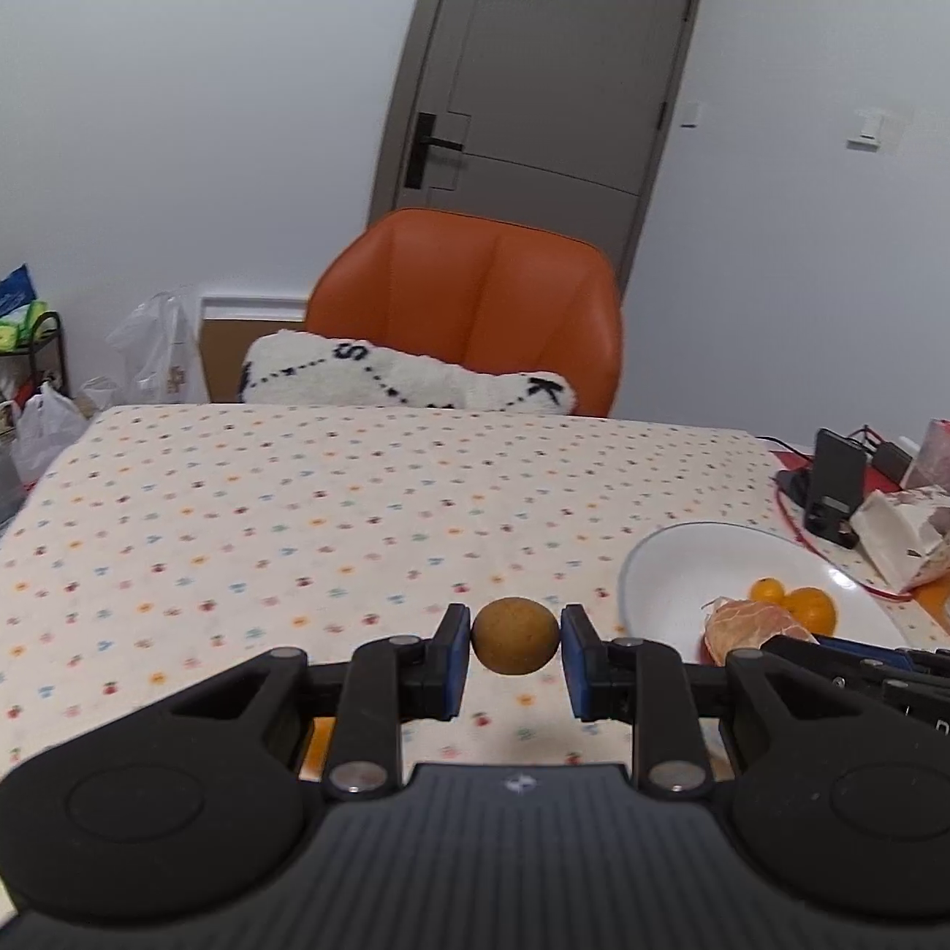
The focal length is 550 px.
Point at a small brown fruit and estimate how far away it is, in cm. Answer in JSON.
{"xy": [515, 636], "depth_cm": 14.3}
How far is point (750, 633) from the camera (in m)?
0.200
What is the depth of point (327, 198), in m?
1.369
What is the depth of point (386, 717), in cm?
7.6
